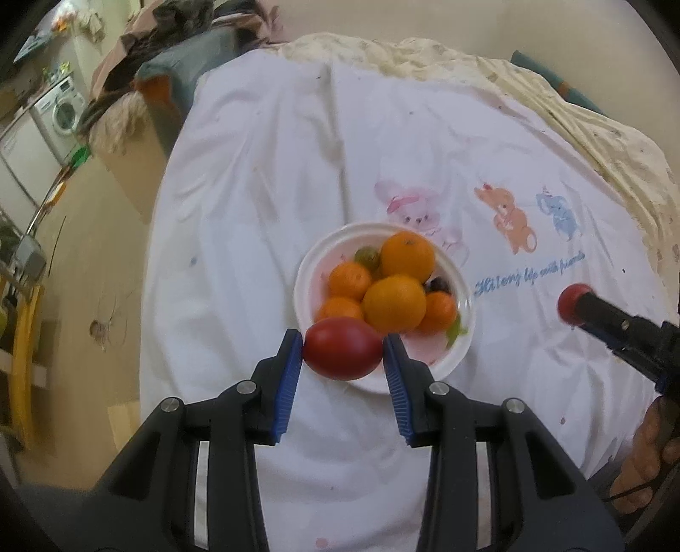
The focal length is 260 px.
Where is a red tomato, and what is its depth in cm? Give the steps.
Position in the image: (341, 347)
Endpoints: (342, 316), (342, 380)
Size in the image = 380 − 316 = 64 px
Physical size ≈ 3.0 cm
Distance = focal length × physical size ÷ size in the image = 260 × 3.0 ÷ 64 = 12.2 cm
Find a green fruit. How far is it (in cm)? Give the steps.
Position in the image: (366, 255)
Endpoints: (358, 249), (379, 264)
Size in the image = √((379 − 358)² + (264 − 249)²) = 26 px
Physical size ≈ 3.0 cm
Distance = focal length × physical size ÷ size in the image = 260 × 3.0 ÷ 26 = 30.0 cm
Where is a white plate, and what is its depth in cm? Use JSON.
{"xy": [338, 246], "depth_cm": 29.6}
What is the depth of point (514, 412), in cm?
5.9
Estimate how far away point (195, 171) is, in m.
0.31
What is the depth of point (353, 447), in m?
0.20
